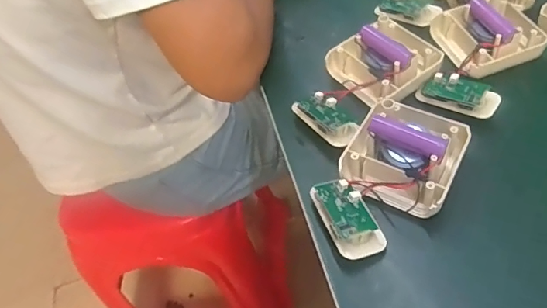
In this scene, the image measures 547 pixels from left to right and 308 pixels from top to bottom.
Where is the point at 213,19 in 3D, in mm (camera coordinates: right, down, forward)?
(-55, -126, 433)

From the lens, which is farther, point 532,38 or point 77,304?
point 77,304

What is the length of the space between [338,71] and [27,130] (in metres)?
0.377

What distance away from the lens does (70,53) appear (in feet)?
1.670

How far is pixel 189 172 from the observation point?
680 millimetres

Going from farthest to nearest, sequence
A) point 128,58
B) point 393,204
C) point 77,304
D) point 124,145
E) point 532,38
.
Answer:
1. point 77,304
2. point 124,145
3. point 128,58
4. point 532,38
5. point 393,204

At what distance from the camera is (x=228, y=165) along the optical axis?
70.4 cm

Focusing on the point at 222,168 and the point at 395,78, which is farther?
the point at 222,168

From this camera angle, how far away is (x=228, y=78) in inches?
18.34

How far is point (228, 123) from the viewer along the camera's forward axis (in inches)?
27.11

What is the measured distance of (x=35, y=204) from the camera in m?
1.373

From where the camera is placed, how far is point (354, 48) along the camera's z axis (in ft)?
1.589

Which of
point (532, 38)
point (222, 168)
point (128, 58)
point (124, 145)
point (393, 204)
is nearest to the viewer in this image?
point (393, 204)

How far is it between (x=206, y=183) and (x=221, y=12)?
12.77 inches

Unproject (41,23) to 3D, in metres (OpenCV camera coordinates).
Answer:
(-0.226, -0.129, 0.478)

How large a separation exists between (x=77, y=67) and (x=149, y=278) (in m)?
0.767

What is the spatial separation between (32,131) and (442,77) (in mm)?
477

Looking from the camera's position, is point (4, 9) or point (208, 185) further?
point (208, 185)

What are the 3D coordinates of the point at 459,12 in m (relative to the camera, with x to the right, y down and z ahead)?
(0.202, -0.153, 0.476)

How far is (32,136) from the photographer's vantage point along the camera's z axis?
0.591 meters

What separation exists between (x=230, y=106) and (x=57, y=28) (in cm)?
25.5

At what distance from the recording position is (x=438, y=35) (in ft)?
1.602

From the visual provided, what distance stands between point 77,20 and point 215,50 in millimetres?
143
